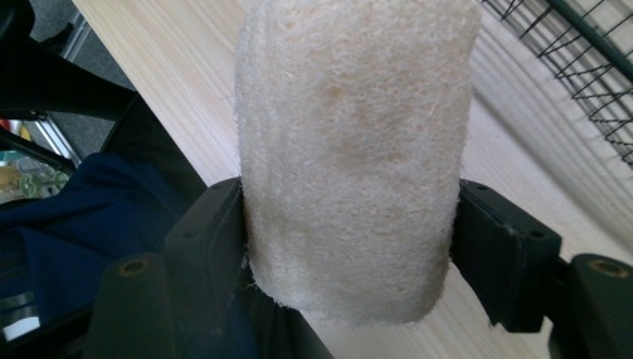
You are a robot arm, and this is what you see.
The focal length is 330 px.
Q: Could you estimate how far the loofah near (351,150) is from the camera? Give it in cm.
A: 6.8
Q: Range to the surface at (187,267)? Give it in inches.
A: 2.6
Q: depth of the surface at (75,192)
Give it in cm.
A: 32.4
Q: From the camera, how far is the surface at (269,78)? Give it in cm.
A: 6.6
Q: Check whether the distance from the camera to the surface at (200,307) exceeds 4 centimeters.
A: yes
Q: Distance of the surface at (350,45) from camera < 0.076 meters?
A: yes
